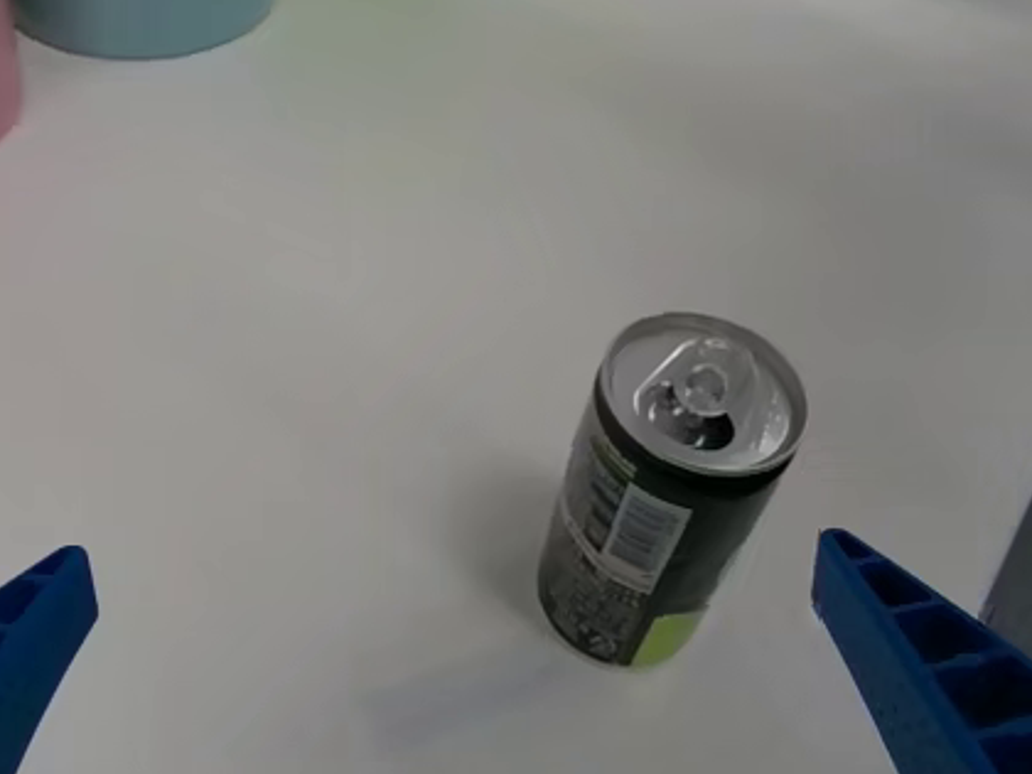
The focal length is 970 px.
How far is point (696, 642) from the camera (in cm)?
30.1
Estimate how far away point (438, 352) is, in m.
0.38
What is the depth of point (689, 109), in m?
0.53
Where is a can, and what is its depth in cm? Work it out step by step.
Location: (662, 497)
Edges: (572, 445), (750, 534)
Apparent size = √((750 - 572)² + (534 - 445)²) = 199 px
Real size ≈ 5.1 cm
Depth = focal length × real size / apparent size = 970 × 5.1 / 199 = 24.9 cm
